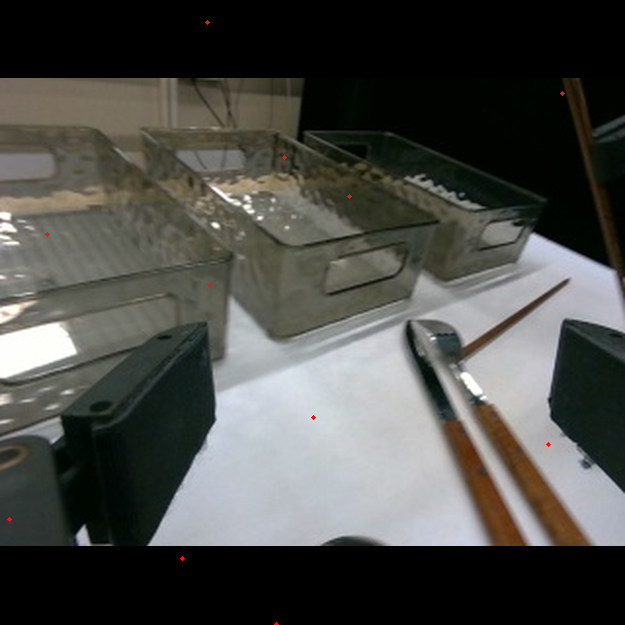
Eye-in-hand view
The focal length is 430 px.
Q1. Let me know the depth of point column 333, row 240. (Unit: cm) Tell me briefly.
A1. It's roughly 27.7 centimeters from the lens.

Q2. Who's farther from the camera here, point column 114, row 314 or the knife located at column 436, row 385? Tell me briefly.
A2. The knife located at column 436, row 385 is further away.

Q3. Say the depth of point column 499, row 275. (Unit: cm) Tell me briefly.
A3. That's 44.8 centimeters.

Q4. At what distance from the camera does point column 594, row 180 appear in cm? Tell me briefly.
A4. 23.1 centimeters or so.

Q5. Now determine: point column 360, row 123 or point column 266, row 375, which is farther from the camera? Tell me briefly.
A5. point column 360, row 123

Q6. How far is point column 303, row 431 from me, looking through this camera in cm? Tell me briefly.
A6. 24.3 centimeters from the camera.

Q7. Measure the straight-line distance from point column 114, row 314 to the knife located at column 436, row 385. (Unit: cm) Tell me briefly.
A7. Around 20.0 centimeters.

